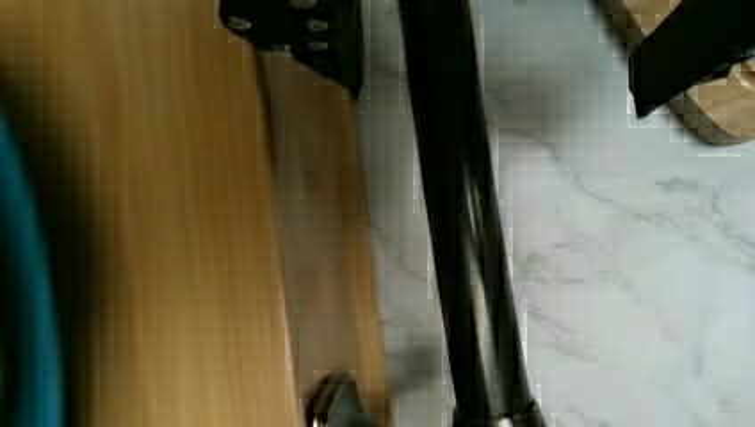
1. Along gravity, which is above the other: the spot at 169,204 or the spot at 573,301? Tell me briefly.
The spot at 169,204 is higher.
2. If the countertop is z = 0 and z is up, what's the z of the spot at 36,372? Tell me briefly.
It's 6.2 in up.
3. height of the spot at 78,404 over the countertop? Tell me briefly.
Its height is 5.3 in.
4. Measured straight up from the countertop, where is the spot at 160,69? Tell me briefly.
It's 5.2 in up.
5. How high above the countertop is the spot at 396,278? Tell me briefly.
It's 0.0 in up.
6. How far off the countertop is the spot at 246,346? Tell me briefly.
Its height is 5.3 in.
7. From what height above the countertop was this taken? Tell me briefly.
The camera is at 9.9 in.
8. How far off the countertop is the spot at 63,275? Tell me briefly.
Its height is 5.3 in.
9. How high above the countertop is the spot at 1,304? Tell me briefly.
Its height is 6.1 in.
